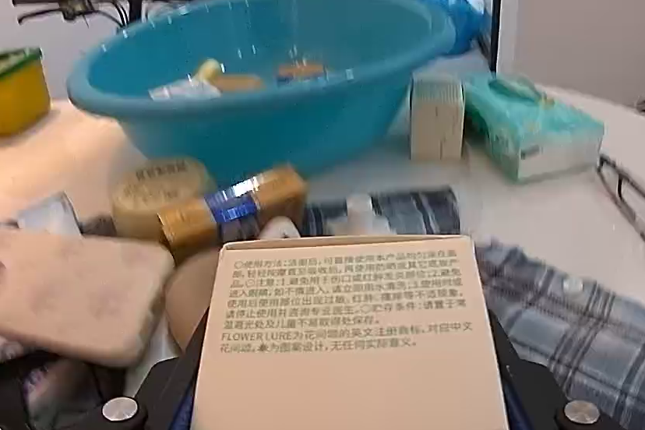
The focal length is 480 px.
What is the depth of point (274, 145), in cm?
32.5
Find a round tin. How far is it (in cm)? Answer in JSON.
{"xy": [153, 181], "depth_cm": 28.9}
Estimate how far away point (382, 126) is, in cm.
38.2
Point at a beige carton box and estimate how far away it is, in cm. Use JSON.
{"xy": [347, 351], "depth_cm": 8.6}
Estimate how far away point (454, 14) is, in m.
2.48
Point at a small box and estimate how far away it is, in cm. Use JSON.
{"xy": [438, 118], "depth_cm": 36.3}
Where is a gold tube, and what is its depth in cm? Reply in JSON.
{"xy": [231, 210], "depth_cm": 24.9}
